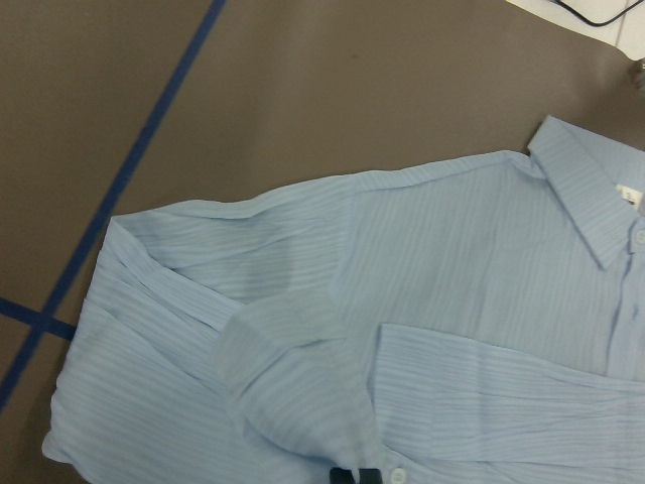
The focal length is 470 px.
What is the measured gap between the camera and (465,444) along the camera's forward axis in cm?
34.2

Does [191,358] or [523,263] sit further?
[523,263]

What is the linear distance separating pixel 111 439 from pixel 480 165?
341 millimetres

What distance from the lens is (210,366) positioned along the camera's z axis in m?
0.324

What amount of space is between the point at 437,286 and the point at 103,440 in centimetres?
25.8

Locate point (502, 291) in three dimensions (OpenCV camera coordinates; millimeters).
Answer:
(142, 37, 372)

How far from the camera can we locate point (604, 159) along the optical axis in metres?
0.408

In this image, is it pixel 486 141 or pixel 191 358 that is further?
pixel 486 141

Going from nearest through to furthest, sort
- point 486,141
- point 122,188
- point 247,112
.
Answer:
point 122,188, point 247,112, point 486,141

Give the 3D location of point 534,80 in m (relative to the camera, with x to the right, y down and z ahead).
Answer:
(0.187, -0.146, 0.414)

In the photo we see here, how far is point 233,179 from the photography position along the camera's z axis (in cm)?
35.5

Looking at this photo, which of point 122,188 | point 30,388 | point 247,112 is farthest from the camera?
point 247,112

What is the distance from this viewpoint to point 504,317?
36.8 cm

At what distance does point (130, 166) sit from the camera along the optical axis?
345 mm

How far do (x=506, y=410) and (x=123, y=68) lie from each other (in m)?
0.390

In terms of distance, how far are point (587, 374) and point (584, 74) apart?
26.5 cm

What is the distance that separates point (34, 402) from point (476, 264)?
0.329 meters

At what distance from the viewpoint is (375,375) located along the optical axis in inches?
13.47

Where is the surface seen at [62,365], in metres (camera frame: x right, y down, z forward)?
(-0.173, 0.080, 0.311)

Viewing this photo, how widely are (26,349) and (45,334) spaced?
0.049 feet

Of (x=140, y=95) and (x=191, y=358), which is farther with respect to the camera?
(x=140, y=95)

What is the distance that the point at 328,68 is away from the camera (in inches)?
15.18

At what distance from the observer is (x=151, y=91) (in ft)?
1.175
